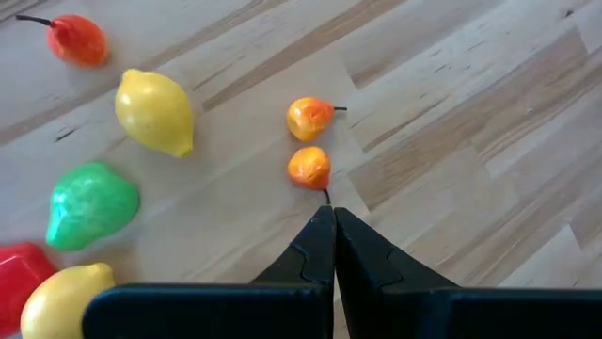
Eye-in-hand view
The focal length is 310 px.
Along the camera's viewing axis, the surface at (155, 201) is 8.4 in out.
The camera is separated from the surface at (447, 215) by 10.6 in.
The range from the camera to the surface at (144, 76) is 7.2 in.
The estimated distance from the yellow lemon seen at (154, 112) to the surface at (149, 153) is 1.7 in.
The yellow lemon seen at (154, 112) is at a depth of 7.1 in.
